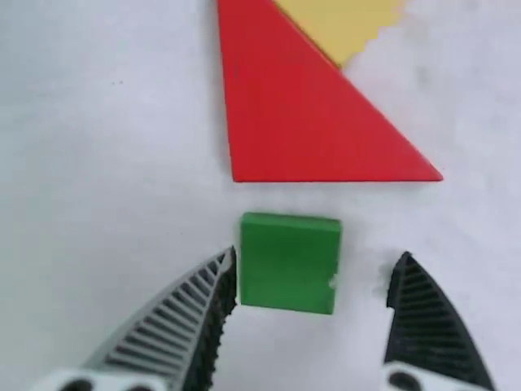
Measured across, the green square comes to 3cm.
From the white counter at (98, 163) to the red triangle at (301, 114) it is 7cm.
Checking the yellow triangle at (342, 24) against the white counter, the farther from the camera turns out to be the white counter.
